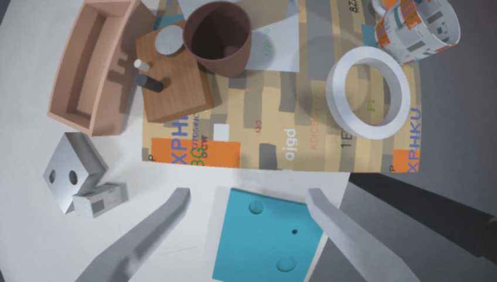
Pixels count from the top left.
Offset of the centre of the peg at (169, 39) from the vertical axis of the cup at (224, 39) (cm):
5.7
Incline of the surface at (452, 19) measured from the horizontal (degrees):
89
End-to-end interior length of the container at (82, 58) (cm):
14.7
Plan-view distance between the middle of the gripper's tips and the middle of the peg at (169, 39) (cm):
15.4
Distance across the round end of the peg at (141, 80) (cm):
1.1
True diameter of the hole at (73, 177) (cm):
2.0
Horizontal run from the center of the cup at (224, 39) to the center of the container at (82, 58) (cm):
16.8
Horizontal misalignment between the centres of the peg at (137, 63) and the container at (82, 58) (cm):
8.7
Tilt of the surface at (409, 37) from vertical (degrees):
1
